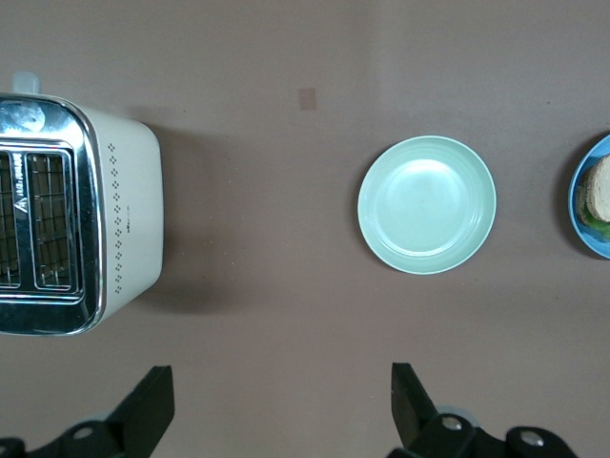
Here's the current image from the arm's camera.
Estimate the distance from the camera to the pale mint-green plate seen at (428,204).
A) 0.541 m
B) 0.879 m
Answer:
A
Is pixel (458,84) further back in the scene than the cream toaster seen at (71,215)?
A) Yes
B) No
Answer:
A
How far is pixel (349,431) away from pixel (560,60)?
A) 1.204 m
B) 0.648 m
C) 4.159 m
D) 2.238 m
Answer:
B
Distance of pixel (383,440) from the lens?
A) 0.306 m
B) 0.433 m
C) 0.867 m
D) 0.612 m
Answer:
D
Along the viewing direction, how far away is pixel (81,207)?
A) 0.250 m
B) 0.366 m
C) 0.533 m
D) 0.172 m
Answer:
B
Need the farther of pixel (349,431) and pixel (560,60) from the camera.
A) pixel (560,60)
B) pixel (349,431)
Answer:
B
Compute the depth of pixel (72,331) in camera coordinates.
A) 0.390 m
B) 0.206 m
Answer:
A
Find the real distance, not the image one, between the cream toaster seen at (71,215) and pixel (458,84).
A) 1.703 m
B) 0.283 m
C) 0.514 m
D) 0.936 m
Answer:
C
